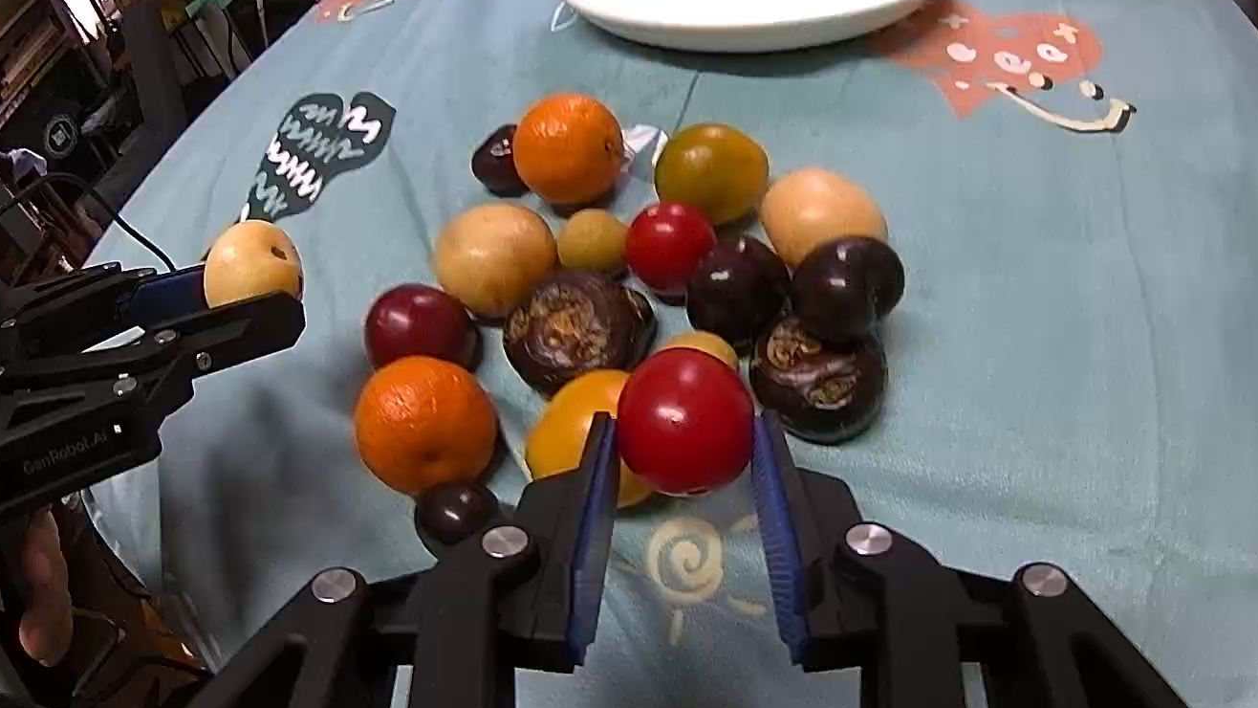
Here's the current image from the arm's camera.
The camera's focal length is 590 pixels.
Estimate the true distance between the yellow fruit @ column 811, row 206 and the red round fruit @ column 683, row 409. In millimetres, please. Roughly 94 millimetres in a straight line.
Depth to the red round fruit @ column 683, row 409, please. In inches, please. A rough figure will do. About 4 inches from the camera.
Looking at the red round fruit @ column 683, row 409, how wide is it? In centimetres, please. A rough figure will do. Somewhere near 3 centimetres.
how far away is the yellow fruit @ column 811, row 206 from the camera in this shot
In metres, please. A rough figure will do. Approximately 0.18 metres.
